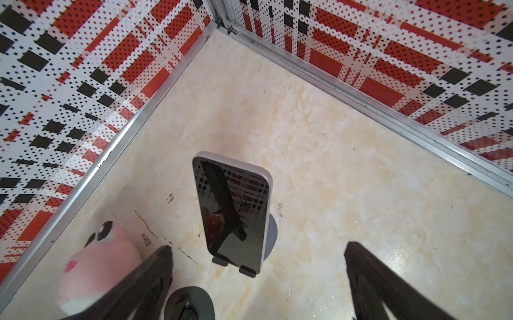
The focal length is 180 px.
**If the picture were rotated 270 degrees clockwise, would the phone appear below or above the plush toy?**
above

**Is pulling the phone to the left in the photo a way to move it away from the plush toy?**
no

**Sorting objects by depth in ascending order, with depth measured from the camera, which comes first, the plush toy or the phone?**
the phone

**A robot reported the plush toy as the more distant object compared with the phone. Was that report accurate?**
yes

